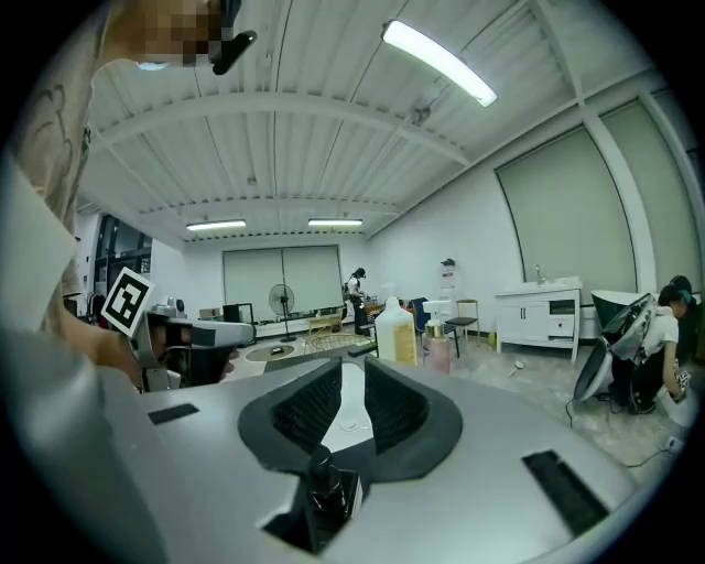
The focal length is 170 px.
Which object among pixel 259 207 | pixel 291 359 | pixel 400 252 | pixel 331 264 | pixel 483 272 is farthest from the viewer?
pixel 331 264

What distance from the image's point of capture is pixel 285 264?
4471 millimetres

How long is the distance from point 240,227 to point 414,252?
4190mm

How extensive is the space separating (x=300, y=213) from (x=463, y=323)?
369.0 cm

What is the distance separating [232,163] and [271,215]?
1.653 metres

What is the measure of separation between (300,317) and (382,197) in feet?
12.079

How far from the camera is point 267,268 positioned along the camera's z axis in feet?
14.158

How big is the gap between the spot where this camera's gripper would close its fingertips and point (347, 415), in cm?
40.4

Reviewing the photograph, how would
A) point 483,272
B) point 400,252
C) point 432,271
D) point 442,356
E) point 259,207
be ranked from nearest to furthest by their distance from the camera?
1. point 442,356
2. point 483,272
3. point 259,207
4. point 432,271
5. point 400,252

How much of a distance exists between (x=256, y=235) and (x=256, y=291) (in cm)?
156.1

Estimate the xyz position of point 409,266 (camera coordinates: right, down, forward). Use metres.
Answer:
(1.335, -0.294, 3.740)

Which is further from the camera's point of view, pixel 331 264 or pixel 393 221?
pixel 331 264

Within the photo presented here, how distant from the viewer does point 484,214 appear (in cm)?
209.6

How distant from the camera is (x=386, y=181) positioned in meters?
2.738

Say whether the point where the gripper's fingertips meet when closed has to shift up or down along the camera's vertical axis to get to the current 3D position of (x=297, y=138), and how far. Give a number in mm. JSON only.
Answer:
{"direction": "up", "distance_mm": 1735}

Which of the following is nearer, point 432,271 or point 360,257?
point 432,271

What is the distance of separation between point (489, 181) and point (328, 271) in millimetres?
4290

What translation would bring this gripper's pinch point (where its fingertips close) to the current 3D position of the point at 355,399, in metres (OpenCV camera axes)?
(0.017, 0.310, 0.329)

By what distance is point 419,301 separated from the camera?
7.191 ft

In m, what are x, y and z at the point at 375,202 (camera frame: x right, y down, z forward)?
(0.514, -1.690, 3.460)

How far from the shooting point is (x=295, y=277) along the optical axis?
14.925 ft

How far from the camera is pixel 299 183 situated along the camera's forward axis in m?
2.472

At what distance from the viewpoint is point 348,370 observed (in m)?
0.622

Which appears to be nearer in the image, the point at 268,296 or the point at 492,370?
the point at 492,370

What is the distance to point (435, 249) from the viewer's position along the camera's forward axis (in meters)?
3.025

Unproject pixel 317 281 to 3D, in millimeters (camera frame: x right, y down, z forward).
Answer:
(-983, 80, 4749)

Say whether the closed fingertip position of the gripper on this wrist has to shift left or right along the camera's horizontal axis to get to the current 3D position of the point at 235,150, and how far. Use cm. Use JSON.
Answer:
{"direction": "left", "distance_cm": 144.7}
